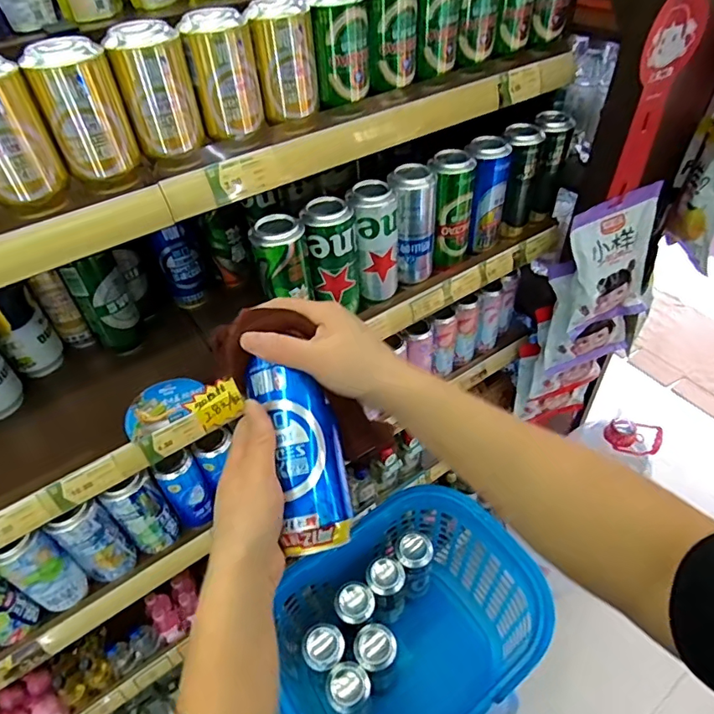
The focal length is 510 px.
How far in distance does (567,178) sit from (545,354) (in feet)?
1.026

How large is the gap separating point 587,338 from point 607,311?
2.51 inches

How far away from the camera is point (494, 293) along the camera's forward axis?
2.987ft

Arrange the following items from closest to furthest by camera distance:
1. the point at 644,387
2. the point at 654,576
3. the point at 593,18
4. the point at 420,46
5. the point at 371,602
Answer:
the point at 654,576 → the point at 420,46 → the point at 593,18 → the point at 371,602 → the point at 644,387

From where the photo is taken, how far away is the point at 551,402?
108.6 cm

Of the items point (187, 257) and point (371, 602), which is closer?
point (187, 257)

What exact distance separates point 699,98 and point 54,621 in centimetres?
122.8

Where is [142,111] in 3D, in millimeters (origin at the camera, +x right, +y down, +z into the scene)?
(-195, -223, 461)

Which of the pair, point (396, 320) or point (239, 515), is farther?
point (396, 320)

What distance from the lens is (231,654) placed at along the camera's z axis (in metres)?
0.306

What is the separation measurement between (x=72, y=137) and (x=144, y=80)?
80 millimetres

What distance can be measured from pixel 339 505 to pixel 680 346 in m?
2.078

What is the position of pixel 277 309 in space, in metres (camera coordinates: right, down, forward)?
(-0.063, -0.038, 0.404)

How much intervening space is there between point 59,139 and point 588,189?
2.342 feet

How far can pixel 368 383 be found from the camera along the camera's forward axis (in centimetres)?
37.6

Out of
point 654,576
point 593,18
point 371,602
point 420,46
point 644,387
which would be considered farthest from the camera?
point 644,387

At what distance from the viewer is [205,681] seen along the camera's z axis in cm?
29.9

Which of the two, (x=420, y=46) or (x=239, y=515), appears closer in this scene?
(x=239, y=515)

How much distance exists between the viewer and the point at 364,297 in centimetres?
70.5

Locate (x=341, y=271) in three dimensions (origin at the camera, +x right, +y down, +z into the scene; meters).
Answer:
(-0.019, -0.107, 0.634)

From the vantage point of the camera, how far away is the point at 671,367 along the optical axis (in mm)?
1956

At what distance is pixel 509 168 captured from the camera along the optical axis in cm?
70.5

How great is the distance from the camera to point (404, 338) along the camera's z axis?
2.733 ft
